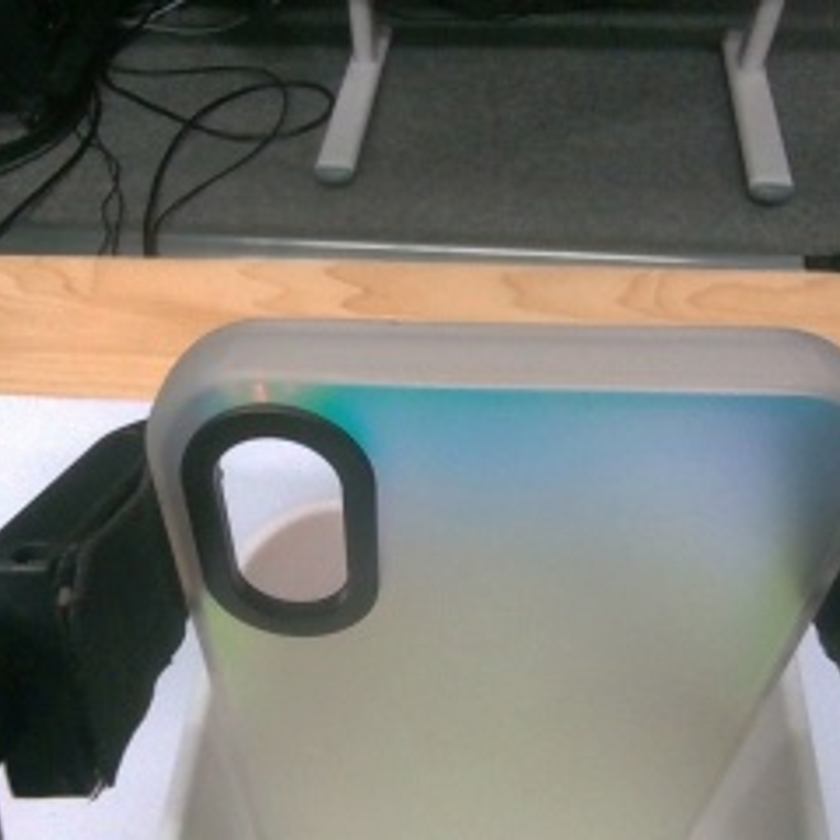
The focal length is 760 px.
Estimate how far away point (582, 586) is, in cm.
7.6
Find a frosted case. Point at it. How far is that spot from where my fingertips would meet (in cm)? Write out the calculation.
Where the fingertips would meet: pixel (475, 462), depth ~ 11.2 cm
Frosted case: pixel (533, 579), depth ~ 7.6 cm
Forward = object depth - fingertip depth = 7.6 - 11.2 = -3.6 cm
Right of the fingertips ~ 0.3 cm
Down from the fingertips ~ 1.0 cm
Straight-line distance = sqrt(forward**2 + right**2 + down**2) = sqrt((-3.6)**2 + 0.3**2 + 1.0**2) = 3.7 cm
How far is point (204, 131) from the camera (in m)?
1.479
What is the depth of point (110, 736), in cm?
7.2
